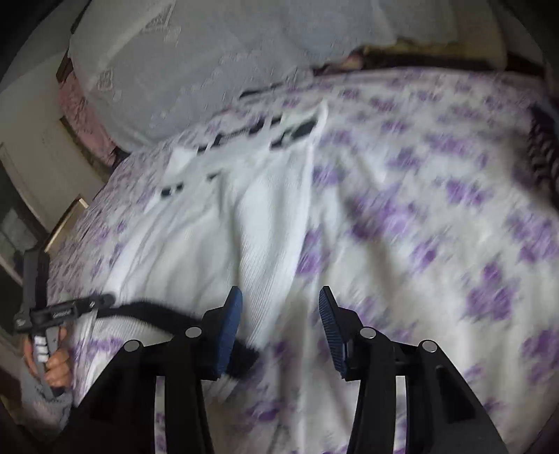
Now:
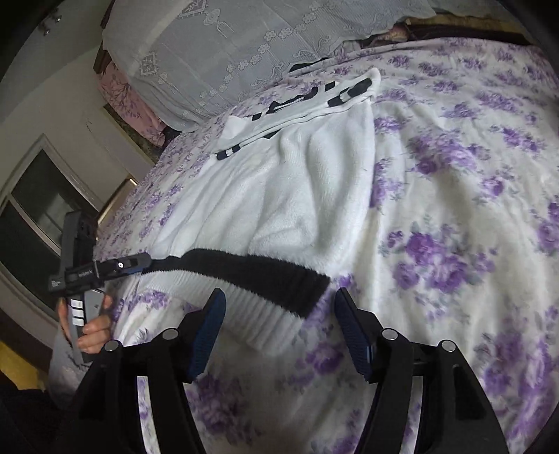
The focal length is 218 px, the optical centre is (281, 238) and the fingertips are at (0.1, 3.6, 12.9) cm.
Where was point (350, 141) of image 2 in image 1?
[285, 196]
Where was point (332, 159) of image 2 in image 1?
[266, 217]
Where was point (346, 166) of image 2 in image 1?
[278, 228]
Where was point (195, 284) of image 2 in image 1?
[150, 336]
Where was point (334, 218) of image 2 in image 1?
[263, 288]
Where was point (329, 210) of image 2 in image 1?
[259, 278]
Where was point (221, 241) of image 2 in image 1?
[166, 296]
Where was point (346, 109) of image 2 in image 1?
[287, 154]
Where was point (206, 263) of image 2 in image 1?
[157, 315]
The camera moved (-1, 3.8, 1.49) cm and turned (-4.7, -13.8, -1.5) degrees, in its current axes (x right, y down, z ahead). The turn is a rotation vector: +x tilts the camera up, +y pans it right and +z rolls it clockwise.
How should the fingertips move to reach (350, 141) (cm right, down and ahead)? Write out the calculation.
In image 1: (285, 196)
Lens distortion: too large to triangulate
Depth ~ 19.0 cm
Right of the camera ~ 6.8 cm
Down from the camera ~ -9.5 cm
From the fingertips = (right, down, depth) - fingertips = (6.8, -9.5, 19.0) - (0.1, 3.6, 12.9) = (6.7, -13.1, 6.1) cm
Would closing now pinch that exact spot? no
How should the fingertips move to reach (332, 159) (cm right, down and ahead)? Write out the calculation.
In image 1: (266, 217)
Lens distortion: too large to triangulate
Depth ~ 18.4 cm
Right of the camera ~ 4.6 cm
Down from the camera ~ -7.2 cm
From the fingertips = (right, down, depth) - fingertips = (4.6, -7.2, 18.4) - (0.1, 3.6, 12.9) = (4.5, -10.8, 5.5) cm
Would closing now pinch that exact spot? no
